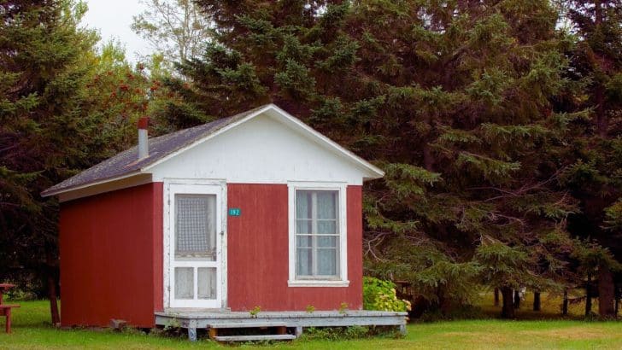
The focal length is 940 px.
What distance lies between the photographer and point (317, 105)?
2409cm

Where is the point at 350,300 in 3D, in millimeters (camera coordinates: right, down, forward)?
(718, 2263, 16953)

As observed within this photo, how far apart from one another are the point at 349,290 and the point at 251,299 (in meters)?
1.84

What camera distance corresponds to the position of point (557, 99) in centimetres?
2528

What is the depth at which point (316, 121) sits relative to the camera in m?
23.3

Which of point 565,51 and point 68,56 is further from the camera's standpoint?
point 565,51

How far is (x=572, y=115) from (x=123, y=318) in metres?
12.0

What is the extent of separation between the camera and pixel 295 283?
1658cm

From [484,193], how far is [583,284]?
3.60 meters

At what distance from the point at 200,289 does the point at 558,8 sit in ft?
46.0

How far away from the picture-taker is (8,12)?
21781 mm

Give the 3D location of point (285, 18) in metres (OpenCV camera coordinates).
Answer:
(-0.67, -4.15, 24.80)

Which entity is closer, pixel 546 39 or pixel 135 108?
pixel 546 39

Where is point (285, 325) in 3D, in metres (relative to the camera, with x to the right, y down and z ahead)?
(-0.40, 2.40, 14.94)

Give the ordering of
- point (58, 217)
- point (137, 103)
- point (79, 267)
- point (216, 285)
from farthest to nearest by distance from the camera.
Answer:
point (137, 103) → point (58, 217) → point (79, 267) → point (216, 285)

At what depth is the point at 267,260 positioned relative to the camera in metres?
16.5

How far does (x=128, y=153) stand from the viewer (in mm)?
19797

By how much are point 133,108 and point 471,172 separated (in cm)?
1459

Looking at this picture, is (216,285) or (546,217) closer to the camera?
(216,285)

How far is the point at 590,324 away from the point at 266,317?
8.71 metres

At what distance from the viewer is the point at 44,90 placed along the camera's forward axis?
2162cm

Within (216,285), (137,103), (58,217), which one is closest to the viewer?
(216,285)

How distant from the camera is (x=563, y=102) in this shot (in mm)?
25406
